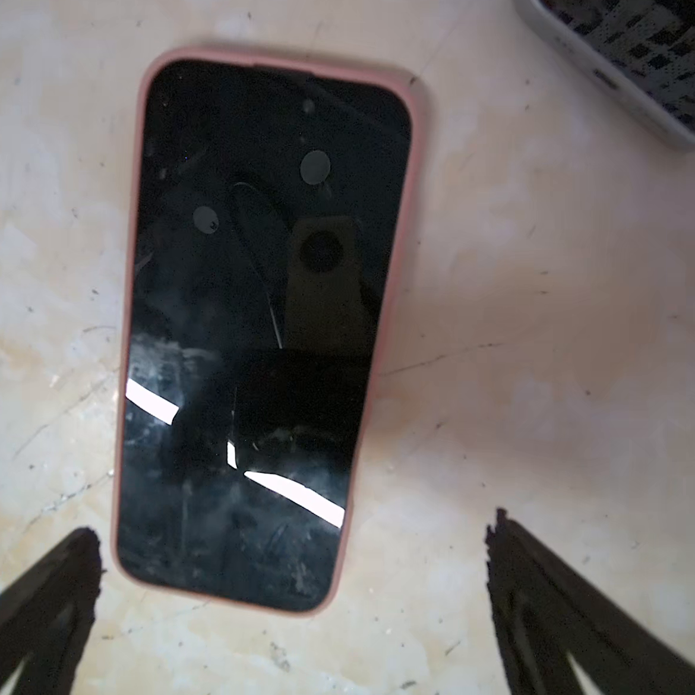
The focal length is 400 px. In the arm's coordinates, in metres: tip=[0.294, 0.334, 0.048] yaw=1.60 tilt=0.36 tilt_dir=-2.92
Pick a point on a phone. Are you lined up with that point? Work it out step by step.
Phone: at (259, 327)
Where the gripper would land: (297, 491)
Offset right in the picture ≈ -0.011 m
Offset up in the picture ≈ 0.049 m
Picture right, in the arm's axes = (cos(yaw), sin(yaw)) = (cos(1.60), sin(1.60)) = (-0.029, 1.000)
Picture up, in the arm's axes = (-sin(yaw), cos(yaw)) = (-1.000, -0.029)
Move = offset right × picture right + offset up × picture up = -0.011 × (-0.029, 1.000) + 0.049 × (-1.000, -0.029) = (-0.049, -0.012) m
Goal = tip + move = (0.294, 0.334) + (-0.049, -0.012) = (0.245, 0.322) m
Distance to move = √((-0.049)² + (-0.012)²) = 0.050 m
Lined up (within 0.02 m)? 0.050 ≥ 0.02, so no
